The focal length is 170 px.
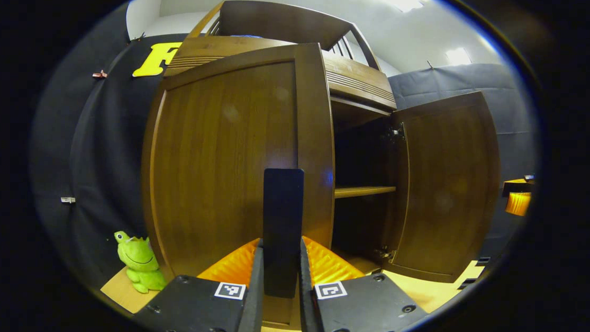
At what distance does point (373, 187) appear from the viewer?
0.41m

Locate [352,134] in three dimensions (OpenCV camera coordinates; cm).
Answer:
(20.5, -12.4, 57.1)

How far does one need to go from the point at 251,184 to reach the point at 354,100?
324 mm

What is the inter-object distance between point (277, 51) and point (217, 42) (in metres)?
0.22

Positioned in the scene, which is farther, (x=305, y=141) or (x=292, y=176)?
(x=305, y=141)

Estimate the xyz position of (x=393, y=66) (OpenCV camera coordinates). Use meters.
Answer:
(1.848, -2.001, 2.175)

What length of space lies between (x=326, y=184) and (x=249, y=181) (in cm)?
7.7

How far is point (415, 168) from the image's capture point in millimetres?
336

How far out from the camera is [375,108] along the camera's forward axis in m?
0.38

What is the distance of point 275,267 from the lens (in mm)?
112

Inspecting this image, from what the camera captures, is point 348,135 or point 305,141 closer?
point 305,141

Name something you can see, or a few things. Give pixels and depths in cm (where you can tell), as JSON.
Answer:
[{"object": "green frog toy", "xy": [139, 261]}, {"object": "shelf", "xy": [364, 191], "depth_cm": 34.5}, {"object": "floor", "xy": [117, 293]}]

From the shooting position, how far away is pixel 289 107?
0.533ft

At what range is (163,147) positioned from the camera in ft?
0.63

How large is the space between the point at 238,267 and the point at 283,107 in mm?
165

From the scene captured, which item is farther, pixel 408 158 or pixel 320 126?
pixel 408 158

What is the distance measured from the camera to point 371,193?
0.36 m

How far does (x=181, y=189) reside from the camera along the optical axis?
0.601 feet
